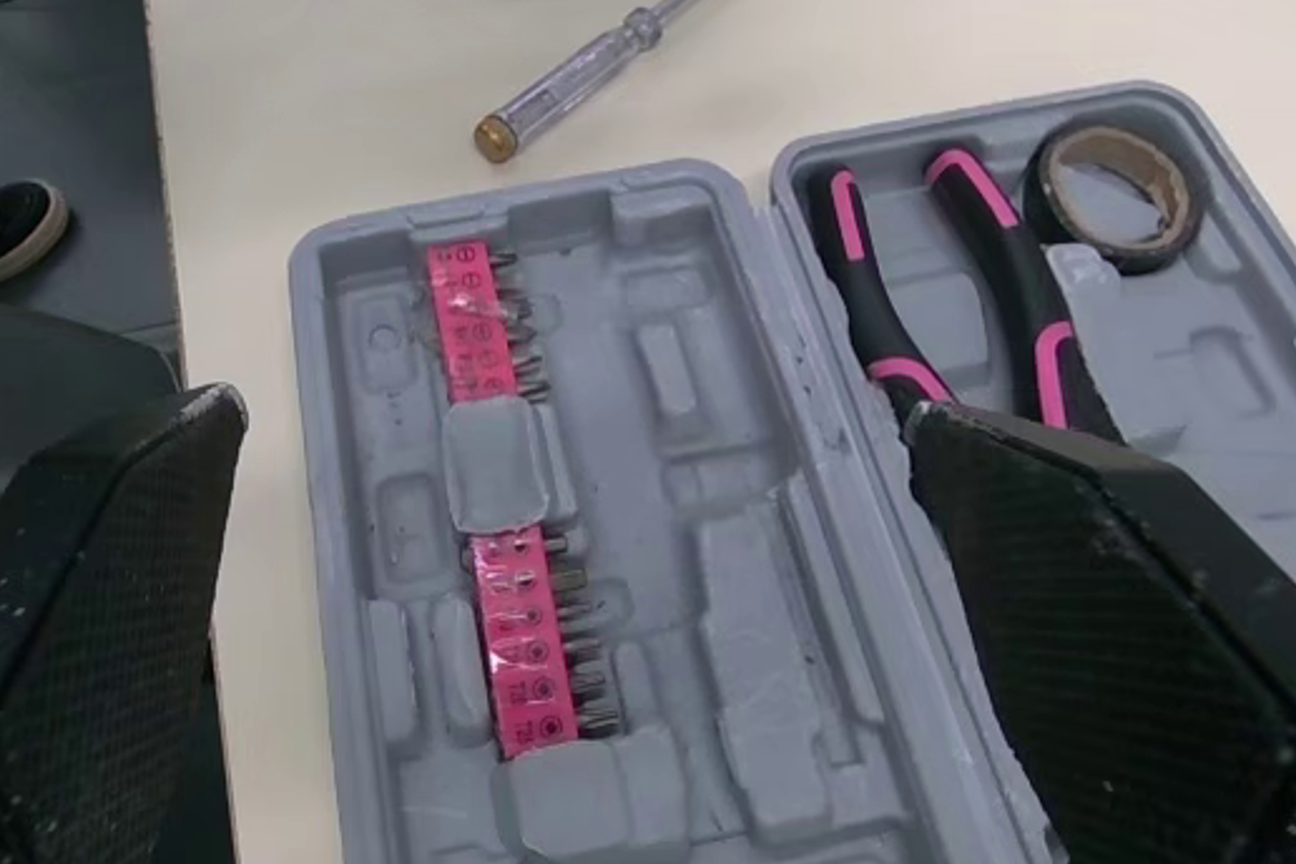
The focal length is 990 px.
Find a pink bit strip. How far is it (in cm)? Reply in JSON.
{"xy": [513, 576], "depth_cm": 21.8}
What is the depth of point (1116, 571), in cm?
6.9
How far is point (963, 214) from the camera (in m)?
0.254
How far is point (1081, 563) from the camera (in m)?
0.073
